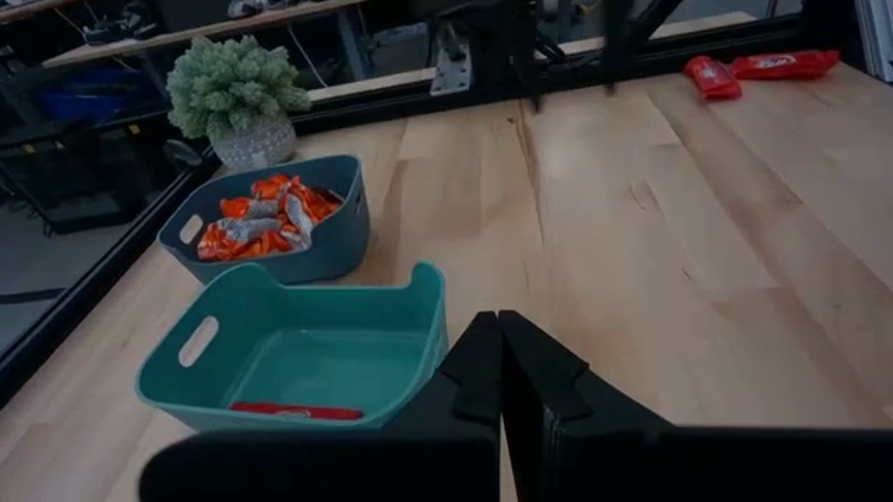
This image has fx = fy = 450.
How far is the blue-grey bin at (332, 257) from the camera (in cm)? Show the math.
True size ≈ 15.5 cm
Edge pixels: (163, 245), (367, 211)
Apparent size = √((367 − 163)² + (245 − 211)²) = 207 px
Depth = focal length × true size ÷ apparent size = 450 × 15.5 ÷ 207 = 33.7 cm
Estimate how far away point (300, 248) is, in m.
0.346
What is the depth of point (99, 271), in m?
0.403
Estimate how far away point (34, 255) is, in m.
2.281
